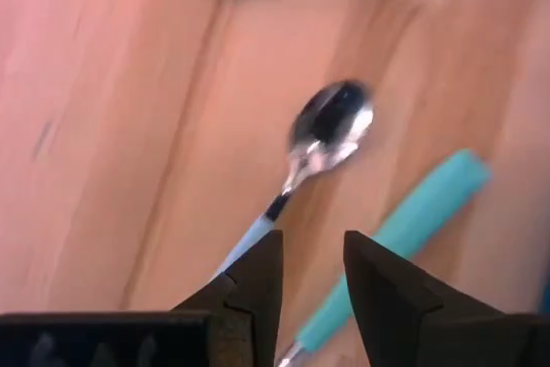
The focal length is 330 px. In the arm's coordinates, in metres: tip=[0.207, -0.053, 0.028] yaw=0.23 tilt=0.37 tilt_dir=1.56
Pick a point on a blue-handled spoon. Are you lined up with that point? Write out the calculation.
Blue-handled spoon: pixel (307, 162)
Spot straight below the gripper: (299, 229)
Offset right in the picture ≈ 0.004 m
Offset up in the picture ≈ 0.030 m
Picture right, in the arm's axes = (cos(yaw), sin(yaw)) = (cos(0.23), sin(0.23)) = (0.974, 0.228)
Picture up, in the arm's axes = (-sin(yaw), cos(yaw)) = (-0.228, 0.974)
Move = offset right * picture right + offset up * picture up = 0.004 * (0.974, 0.228) + 0.030 * (-0.228, 0.974) = (-0.003, 0.030) m
Goal = tip + move = (0.207, -0.053) + (-0.003, 0.030) = (0.204, -0.023) m
Distance to move = sqrt((-0.003)^2 + 0.030^2) = 0.030 m
Lined up (within 0.02 m)? 0.030 >= 0.02, so no
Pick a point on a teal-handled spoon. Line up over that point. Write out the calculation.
Teal-handled spoon: pixel (403, 240)
Spot straight below the gripper: (299, 229)
Offset right in the picture ≈ 0.046 m
Offset up in the picture ≈ -0.005 m
Picture right, in the arm's axes = (cos(yaw), sin(yaw)) = (cos(0.23), sin(0.23)) = (0.974, 0.228)
Picture up, in the arm's axes = (-sin(yaw), cos(yaw)) = (-0.228, 0.974)
Move = offset right * picture right + offset up * picture up = 0.046 * (0.974, 0.228) + (-0.005) * (-0.228, 0.974) = (0.046, 0.006) m
Goal = tip + move = (0.207, -0.053) + (0.046, 0.006) = (0.253, -0.047) m
Distance to move = sqrt(0.046^2 + 0.006^2) = 0.046 m
Lined up already (within 0.02 m)? 0.046 >= 0.02, so no
